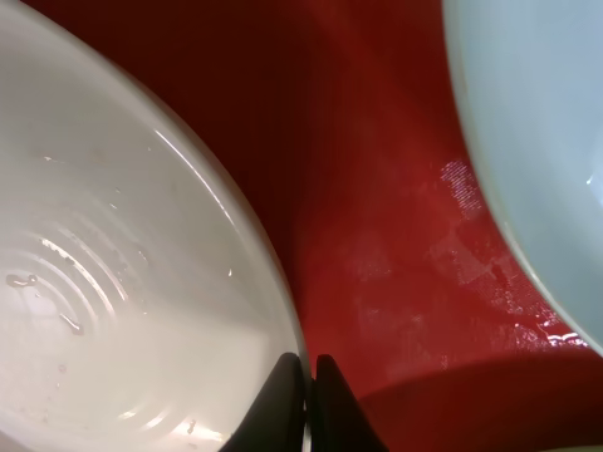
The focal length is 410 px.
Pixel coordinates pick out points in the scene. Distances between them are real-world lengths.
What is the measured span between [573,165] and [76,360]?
5.65 inches

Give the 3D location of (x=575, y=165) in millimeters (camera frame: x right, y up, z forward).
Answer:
(47, 10, 69)

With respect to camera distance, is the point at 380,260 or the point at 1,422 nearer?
the point at 380,260

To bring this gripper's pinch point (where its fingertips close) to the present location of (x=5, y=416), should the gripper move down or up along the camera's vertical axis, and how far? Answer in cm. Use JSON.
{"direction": "down", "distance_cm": 3.8}

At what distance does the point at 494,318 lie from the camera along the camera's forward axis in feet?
0.309

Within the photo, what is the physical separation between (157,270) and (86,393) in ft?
0.208

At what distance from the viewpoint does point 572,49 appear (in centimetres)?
6.2

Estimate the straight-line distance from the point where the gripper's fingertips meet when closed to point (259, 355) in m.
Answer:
0.020

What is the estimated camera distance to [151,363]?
4.78 inches

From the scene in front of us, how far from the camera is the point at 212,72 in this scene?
0.087 meters

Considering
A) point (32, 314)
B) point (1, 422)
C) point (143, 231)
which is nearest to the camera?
point (143, 231)

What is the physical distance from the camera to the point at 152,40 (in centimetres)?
8.8

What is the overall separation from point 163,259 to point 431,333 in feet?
0.228

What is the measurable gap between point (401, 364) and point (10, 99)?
0.117 metres

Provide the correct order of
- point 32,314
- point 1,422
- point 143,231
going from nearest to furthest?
point 143,231 → point 32,314 → point 1,422

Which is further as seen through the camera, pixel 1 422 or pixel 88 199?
pixel 1 422

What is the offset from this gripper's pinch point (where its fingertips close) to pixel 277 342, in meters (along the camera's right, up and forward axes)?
(-0.007, 0.004, 0.012)

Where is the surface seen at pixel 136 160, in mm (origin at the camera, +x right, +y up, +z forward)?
(-38, 15, 95)

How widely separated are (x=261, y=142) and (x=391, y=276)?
0.142 feet

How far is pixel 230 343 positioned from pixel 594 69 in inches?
3.89

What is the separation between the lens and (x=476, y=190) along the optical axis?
84mm

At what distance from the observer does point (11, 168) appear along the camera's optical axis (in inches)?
4.15

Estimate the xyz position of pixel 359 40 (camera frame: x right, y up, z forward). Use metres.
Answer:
(0.011, 0.036, 0.078)

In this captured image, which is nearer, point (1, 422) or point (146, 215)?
point (146, 215)

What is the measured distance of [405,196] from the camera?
0.088 meters

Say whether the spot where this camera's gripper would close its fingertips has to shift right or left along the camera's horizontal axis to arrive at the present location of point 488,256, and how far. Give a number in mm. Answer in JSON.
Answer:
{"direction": "right", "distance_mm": 40}

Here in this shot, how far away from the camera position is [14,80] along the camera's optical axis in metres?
0.095
